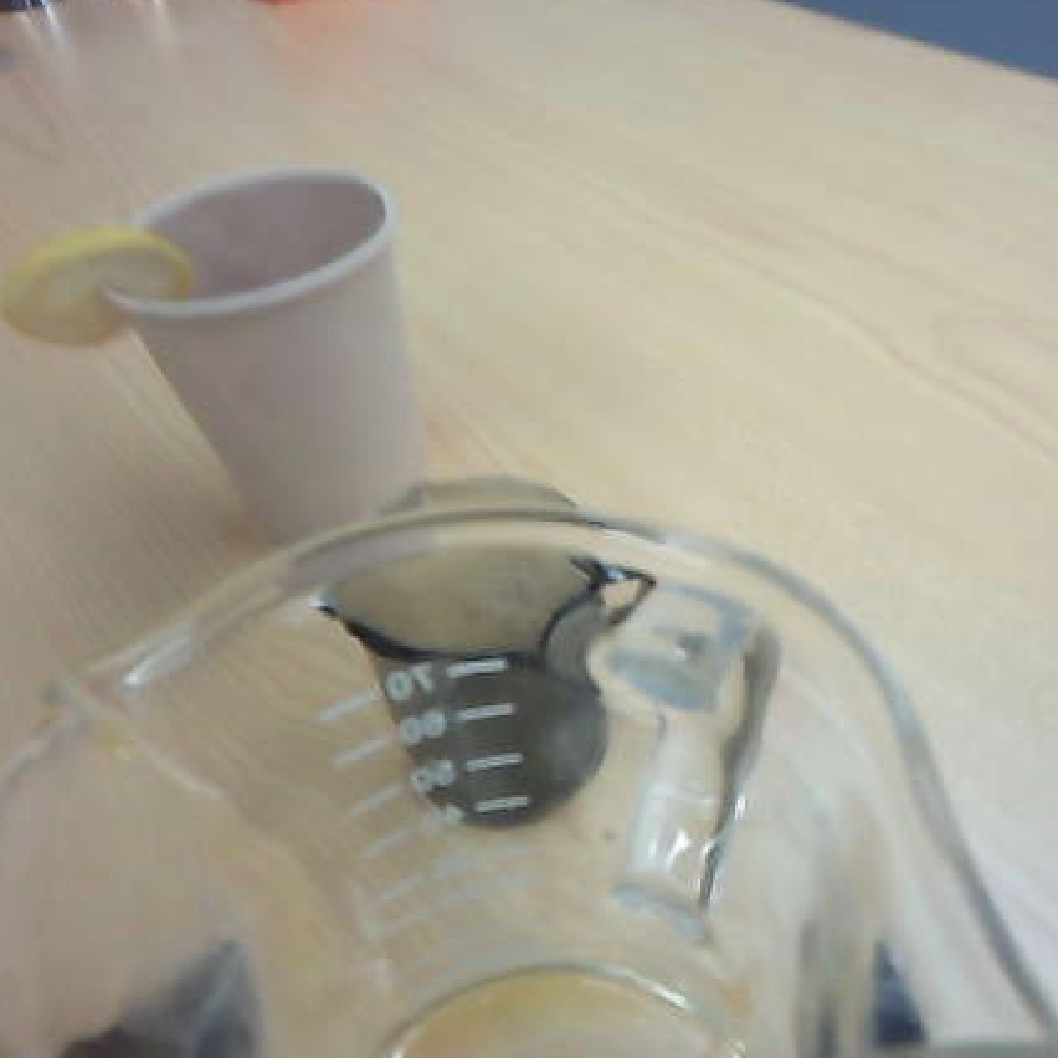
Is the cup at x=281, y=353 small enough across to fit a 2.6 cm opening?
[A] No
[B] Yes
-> A
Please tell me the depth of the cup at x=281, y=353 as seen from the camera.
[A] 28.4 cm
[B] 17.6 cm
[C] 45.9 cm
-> A
